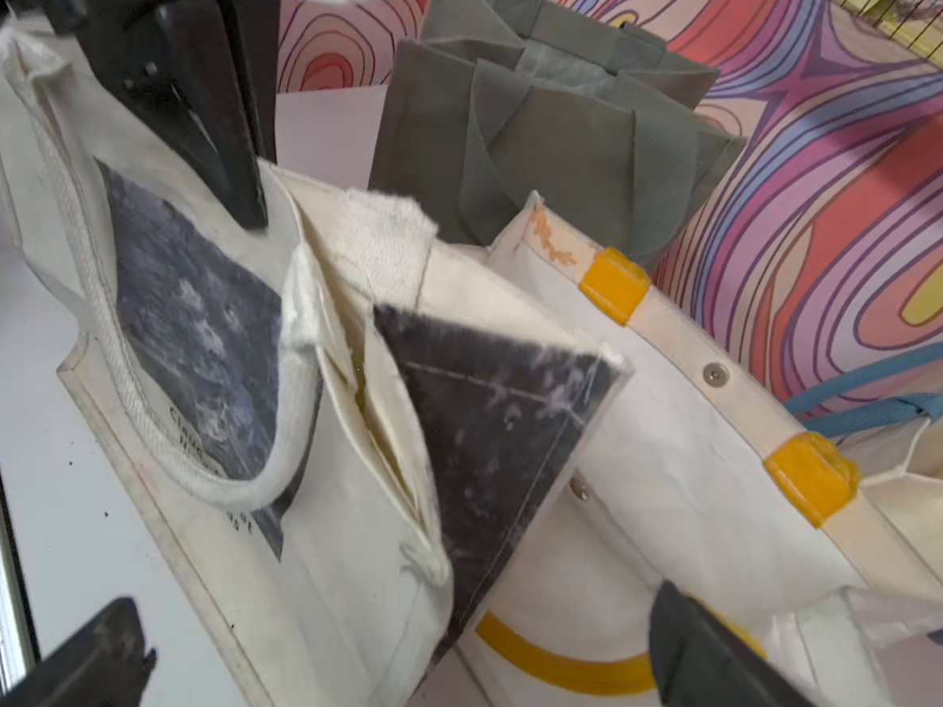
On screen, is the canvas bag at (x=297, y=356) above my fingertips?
yes

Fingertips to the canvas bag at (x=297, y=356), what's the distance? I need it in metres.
0.120

